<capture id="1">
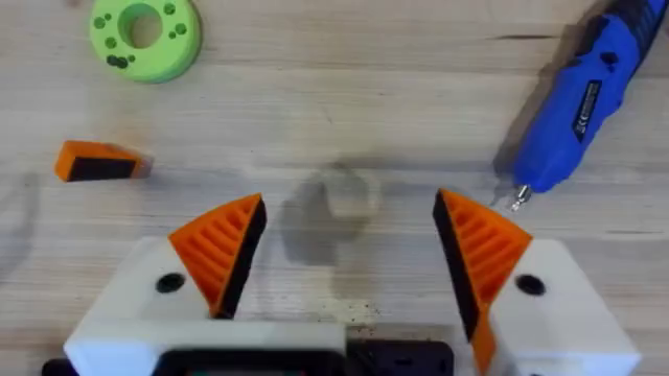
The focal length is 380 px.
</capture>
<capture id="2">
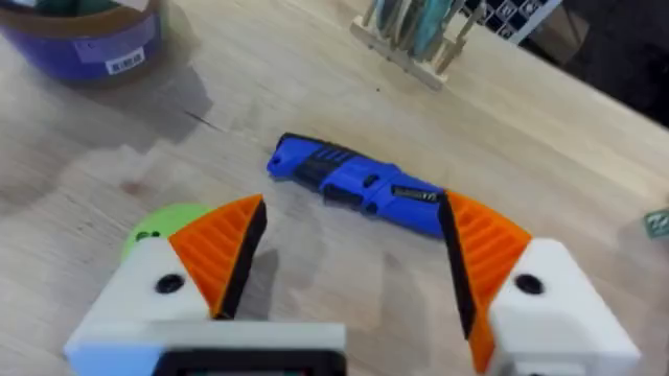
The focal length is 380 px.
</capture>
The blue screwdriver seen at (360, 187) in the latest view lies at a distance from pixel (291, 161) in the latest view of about 6 centimeters.
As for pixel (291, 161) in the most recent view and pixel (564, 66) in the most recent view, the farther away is pixel (564, 66) in the most recent view.
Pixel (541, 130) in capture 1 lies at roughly 31 centimeters from the camera.
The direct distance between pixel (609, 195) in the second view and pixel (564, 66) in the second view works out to 174 centimeters.
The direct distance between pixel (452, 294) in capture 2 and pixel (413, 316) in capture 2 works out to 5 centimeters.
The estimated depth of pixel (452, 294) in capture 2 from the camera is 36 centimeters.
